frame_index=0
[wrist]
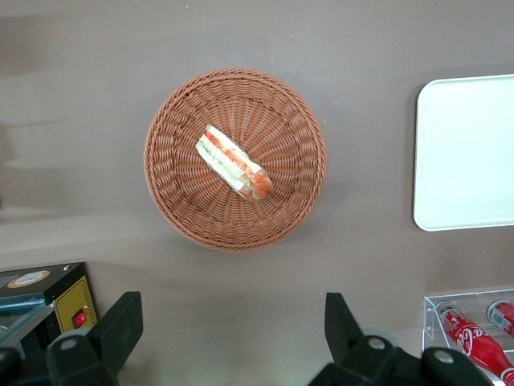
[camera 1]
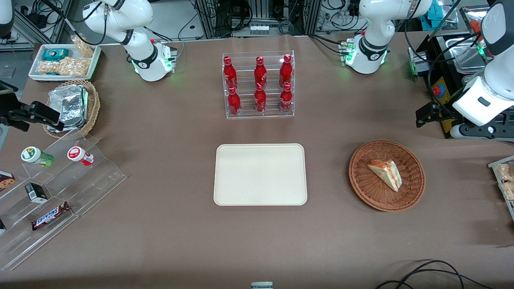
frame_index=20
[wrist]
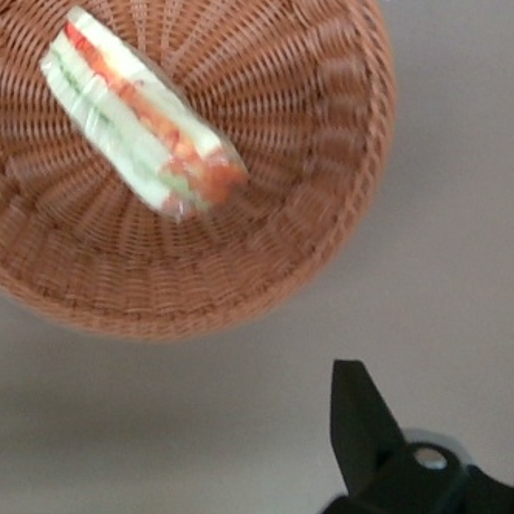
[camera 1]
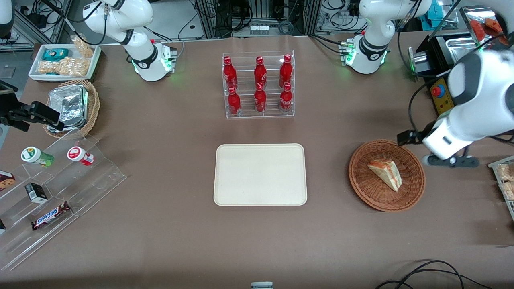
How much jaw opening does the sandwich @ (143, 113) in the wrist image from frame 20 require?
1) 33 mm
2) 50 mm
2
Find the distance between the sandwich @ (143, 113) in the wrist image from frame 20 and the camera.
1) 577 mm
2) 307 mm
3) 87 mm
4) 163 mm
2
